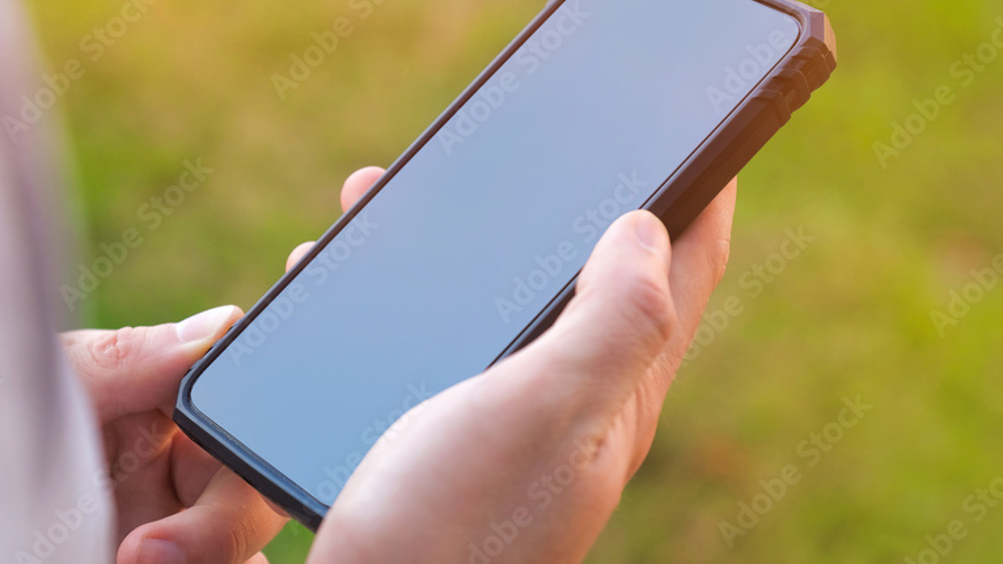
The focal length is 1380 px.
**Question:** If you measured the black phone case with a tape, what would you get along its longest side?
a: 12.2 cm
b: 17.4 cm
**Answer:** b

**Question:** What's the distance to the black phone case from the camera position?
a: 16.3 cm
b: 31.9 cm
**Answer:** b

